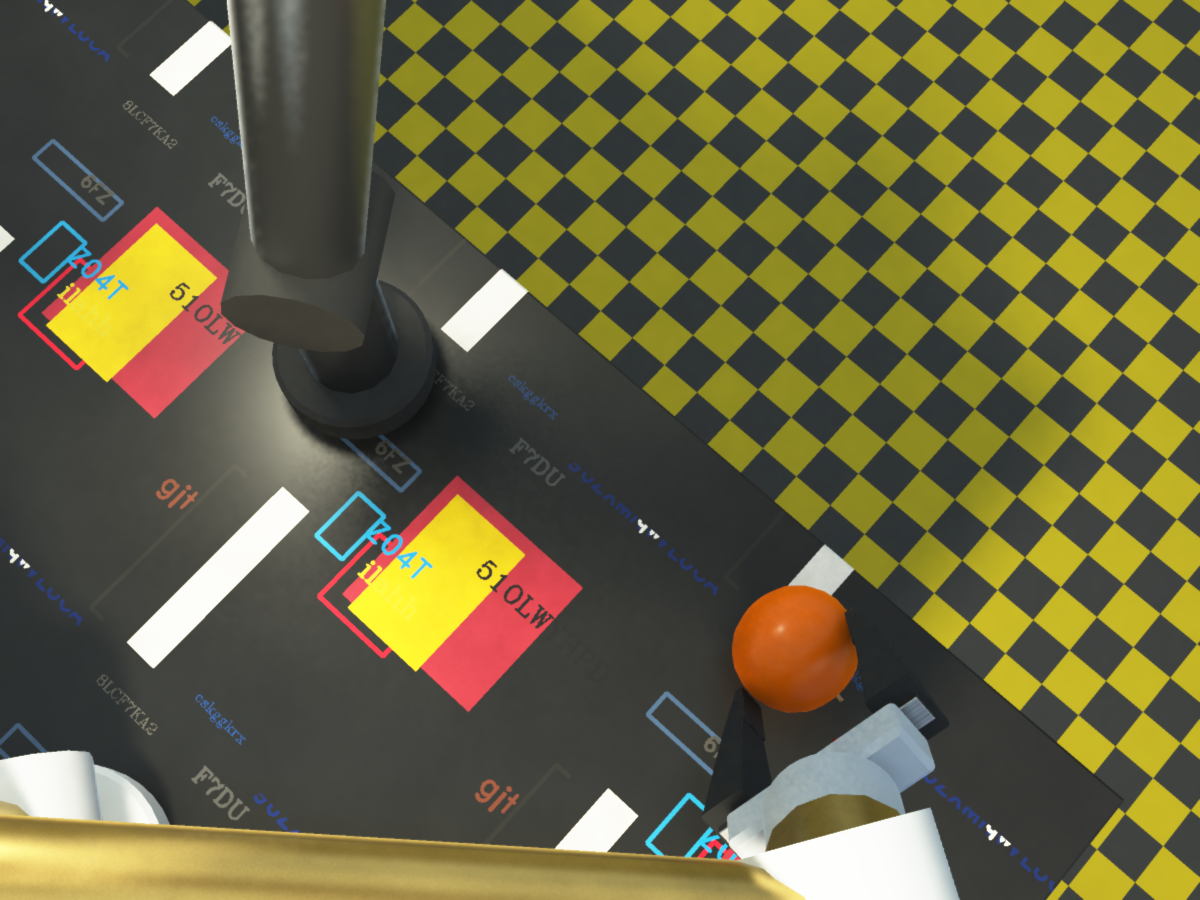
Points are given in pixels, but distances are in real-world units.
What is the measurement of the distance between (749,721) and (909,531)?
1.014 metres

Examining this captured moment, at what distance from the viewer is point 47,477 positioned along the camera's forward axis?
1031 millimetres

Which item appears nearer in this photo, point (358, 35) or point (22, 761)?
point (358, 35)

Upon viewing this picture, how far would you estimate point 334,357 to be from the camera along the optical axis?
3.101 ft

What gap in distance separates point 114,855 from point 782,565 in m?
0.567

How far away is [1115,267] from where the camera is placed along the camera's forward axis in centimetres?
195.2

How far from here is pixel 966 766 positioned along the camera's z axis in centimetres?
97.8

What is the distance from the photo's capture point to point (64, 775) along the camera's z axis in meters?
0.852

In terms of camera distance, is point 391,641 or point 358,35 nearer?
point 358,35

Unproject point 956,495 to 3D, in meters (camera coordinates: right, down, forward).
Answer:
(0.437, 0.056, 1.865)

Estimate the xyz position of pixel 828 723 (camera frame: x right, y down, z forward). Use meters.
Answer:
(0.148, 0.177, 0.985)

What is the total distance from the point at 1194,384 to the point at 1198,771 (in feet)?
1.572

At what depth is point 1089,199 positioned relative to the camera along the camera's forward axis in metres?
1.979

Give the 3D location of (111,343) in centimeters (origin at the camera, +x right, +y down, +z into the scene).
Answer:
(-34.0, -7.4, 105.9)

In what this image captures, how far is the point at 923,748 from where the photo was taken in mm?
755

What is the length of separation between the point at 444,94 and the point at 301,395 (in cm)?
109.9

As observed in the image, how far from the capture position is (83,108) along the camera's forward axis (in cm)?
111.1

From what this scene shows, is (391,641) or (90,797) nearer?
(90,797)

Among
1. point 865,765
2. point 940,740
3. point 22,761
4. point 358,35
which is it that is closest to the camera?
point 358,35

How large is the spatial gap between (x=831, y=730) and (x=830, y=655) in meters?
0.122

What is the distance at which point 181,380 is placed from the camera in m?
1.051

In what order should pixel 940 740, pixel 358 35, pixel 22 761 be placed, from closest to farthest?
pixel 358 35
pixel 22 761
pixel 940 740

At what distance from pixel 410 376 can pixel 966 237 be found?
45.05 inches
